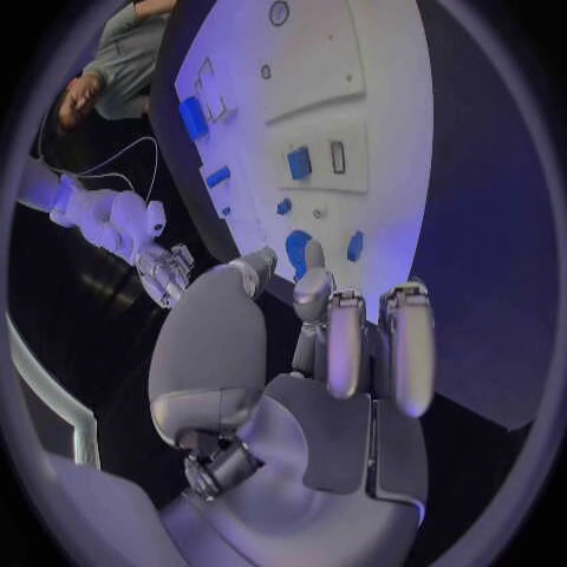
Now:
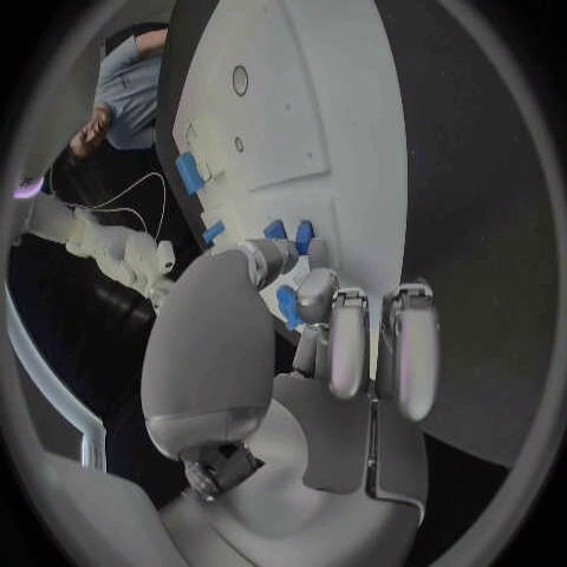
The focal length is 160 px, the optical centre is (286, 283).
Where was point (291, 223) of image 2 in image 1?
[318, 149]
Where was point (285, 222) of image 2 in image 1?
[310, 148]
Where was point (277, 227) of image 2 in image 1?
[300, 155]
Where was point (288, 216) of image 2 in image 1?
[316, 142]
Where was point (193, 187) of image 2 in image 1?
[195, 131]
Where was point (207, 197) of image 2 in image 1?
[211, 143]
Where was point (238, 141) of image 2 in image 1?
[265, 68]
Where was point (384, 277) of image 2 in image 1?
[411, 202]
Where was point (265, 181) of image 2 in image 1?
[292, 107]
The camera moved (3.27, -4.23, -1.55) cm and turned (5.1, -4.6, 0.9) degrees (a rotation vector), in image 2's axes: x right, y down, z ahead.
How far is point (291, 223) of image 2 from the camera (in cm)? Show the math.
Match in image 1: (318, 149)
Lens distortion: too large to triangulate
Depth by eye ≈ 14.7 cm
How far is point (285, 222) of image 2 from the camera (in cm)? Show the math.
Match in image 1: (310, 148)
Lens distortion: too large to triangulate
Depth by eye ≈ 15.1 cm
